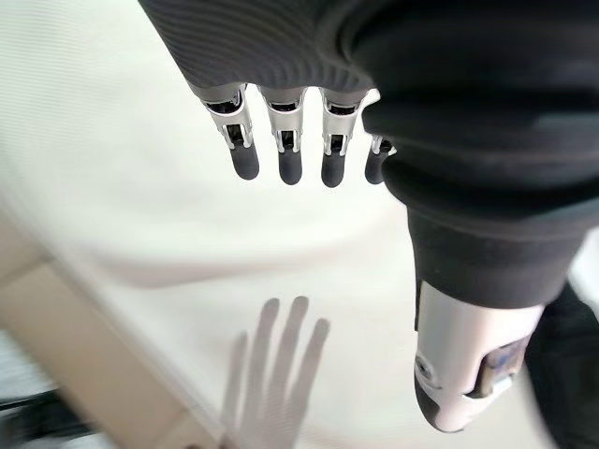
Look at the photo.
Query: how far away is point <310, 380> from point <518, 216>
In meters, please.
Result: Around 0.236 meters.
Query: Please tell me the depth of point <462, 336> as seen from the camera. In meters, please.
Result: Around 0.067 meters.
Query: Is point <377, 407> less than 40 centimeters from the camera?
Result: Yes.
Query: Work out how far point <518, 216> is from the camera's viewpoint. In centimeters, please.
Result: Around 4.7 centimeters.
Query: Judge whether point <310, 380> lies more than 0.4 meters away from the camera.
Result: No.
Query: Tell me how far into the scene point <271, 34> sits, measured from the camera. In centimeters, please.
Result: Around 6.5 centimeters.
